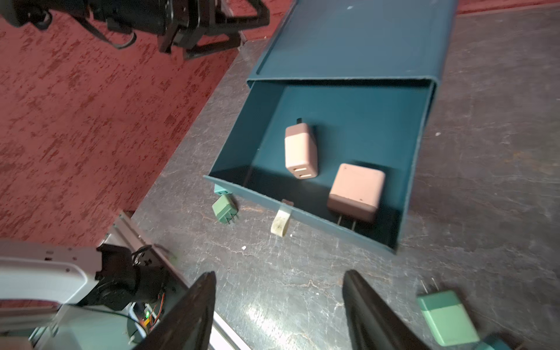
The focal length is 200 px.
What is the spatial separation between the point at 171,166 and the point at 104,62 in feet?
0.966

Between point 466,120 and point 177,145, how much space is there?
784mm

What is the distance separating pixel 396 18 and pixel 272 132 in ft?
0.564

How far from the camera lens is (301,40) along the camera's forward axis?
229 millimetres

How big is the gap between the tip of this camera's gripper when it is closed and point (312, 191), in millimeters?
136

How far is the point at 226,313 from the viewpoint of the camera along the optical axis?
1.156 ft

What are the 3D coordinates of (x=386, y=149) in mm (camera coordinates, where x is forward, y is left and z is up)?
(202, -113, 21)

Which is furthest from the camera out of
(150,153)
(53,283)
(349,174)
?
(150,153)

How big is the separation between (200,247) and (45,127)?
447 millimetres

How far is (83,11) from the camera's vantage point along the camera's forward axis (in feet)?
0.524

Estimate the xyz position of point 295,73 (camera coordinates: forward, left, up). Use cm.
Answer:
(20.5, -1.9, 9.6)

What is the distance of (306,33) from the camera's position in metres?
0.229

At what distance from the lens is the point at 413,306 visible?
257 mm

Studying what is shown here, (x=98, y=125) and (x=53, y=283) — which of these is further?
(x=98, y=125)

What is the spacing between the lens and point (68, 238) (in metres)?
0.535

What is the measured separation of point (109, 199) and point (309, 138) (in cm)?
67.0

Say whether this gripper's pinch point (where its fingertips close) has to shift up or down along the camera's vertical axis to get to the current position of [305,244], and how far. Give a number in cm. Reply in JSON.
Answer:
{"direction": "down", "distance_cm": 6.9}

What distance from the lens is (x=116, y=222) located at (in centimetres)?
61.1

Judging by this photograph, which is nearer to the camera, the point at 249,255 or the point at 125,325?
the point at 249,255

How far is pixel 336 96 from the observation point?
10.01 inches

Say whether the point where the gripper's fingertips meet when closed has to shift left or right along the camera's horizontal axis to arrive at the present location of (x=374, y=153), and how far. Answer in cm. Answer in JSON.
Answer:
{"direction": "right", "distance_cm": 10.3}

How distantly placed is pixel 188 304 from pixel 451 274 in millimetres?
327

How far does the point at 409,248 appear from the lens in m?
0.284

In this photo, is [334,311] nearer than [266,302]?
Yes

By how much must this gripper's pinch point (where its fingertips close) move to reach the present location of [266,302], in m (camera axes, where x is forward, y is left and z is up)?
(0.238, 0.018, -0.155)

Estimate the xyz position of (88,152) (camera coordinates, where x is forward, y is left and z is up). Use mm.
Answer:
(525, 505, 50)

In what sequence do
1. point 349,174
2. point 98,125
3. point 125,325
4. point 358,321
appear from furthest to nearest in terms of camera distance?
point 98,125
point 125,325
point 349,174
point 358,321
